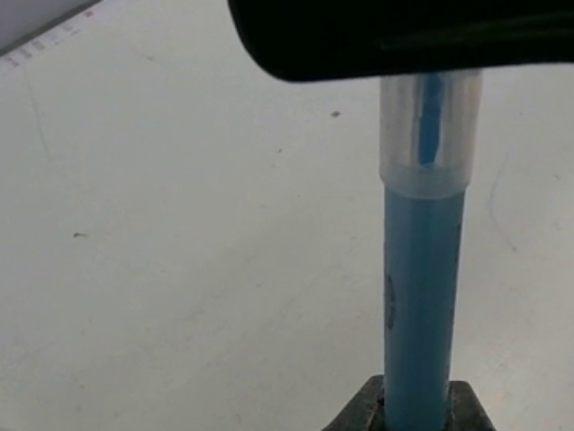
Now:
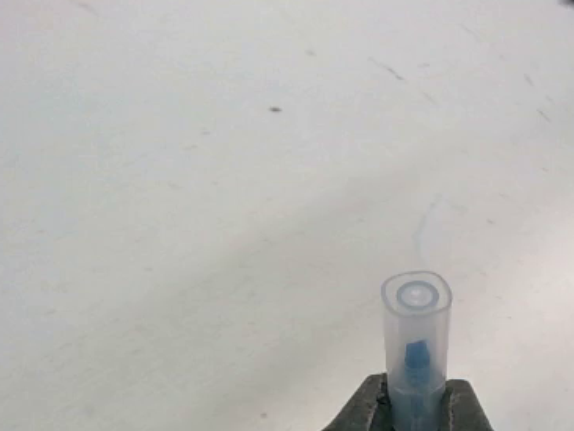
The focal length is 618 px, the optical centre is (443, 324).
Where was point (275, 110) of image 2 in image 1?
[335, 114]
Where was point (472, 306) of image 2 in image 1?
[554, 261]
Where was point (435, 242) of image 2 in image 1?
[507, 207]
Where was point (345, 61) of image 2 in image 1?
hidden
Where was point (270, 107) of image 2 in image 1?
[331, 112]
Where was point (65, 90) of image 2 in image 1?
[153, 138]
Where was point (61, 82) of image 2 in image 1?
[149, 132]
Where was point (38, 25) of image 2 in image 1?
[118, 85]
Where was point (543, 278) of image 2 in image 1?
out of view
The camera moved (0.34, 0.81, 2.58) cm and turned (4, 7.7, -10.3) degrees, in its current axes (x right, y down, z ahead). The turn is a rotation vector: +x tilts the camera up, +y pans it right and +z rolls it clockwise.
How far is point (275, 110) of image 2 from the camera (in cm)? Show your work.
In image 1: (335, 114)
Lens distortion: small
Corrected for the turn = (335, 114) rotated by (-4, -7.7, 10.3) degrees = (287, 132)
Disparity in y = 132 − 110 = 22 px
Pixels from centre = 132 − 324 = -192 px
Depth = (focal length × move down − pixels from centre × move ahead) / disparity = (618 × 0.81 − (-192) × 2.58) / 22 = (500.58 − (-495.36)) / 22 = 995.94 / 22 = 45.3 cm
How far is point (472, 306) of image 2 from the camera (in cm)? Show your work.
In image 1: (554, 261)
Lens distortion: small
Corrected for the turn = (554, 261) rotated by (-4, -7.7, 10.3) degrees = (475, 318)
Disparity in y = 318 − 306 = 12 px
Pixels from centre = 318 − 324 = -6 px
Depth = (focal length × move down − pixels from centre × move ahead) / disparity = (618 × 0.81 − (-6) × 2.58) / 12 = (500.58 − (-15.48)) / 12 = 516.06 / 12 = 43.0 cm
